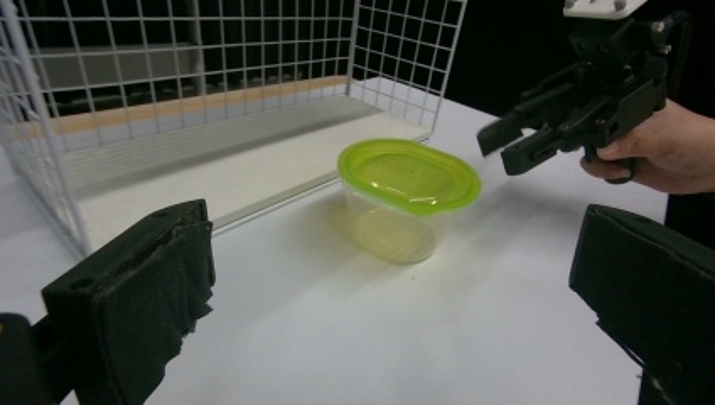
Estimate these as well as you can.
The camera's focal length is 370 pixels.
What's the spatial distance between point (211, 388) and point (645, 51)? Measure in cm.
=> 35.5 centimeters.
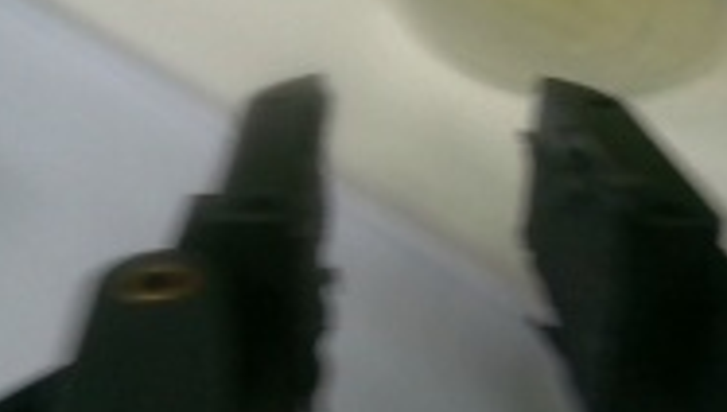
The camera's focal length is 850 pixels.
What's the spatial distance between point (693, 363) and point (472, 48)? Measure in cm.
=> 10.4 centimeters.
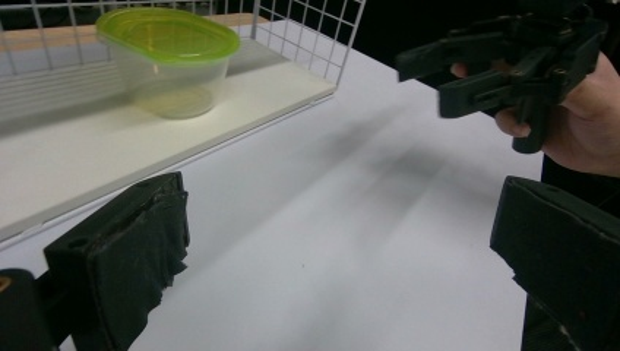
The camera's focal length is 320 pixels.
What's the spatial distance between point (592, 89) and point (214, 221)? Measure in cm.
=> 28.3 centimeters.
